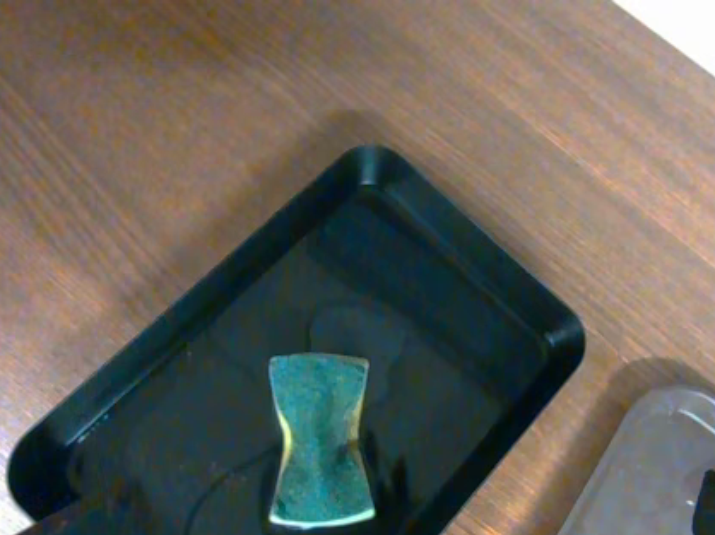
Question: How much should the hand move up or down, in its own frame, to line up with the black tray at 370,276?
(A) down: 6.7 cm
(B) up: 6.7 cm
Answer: A

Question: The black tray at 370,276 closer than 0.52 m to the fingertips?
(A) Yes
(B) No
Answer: A

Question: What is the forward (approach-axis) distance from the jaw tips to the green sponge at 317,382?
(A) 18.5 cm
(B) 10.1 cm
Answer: A

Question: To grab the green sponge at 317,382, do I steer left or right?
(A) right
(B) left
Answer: B

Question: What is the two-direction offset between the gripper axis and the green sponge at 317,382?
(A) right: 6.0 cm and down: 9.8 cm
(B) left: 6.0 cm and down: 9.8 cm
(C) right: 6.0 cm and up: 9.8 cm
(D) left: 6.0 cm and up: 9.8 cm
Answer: B

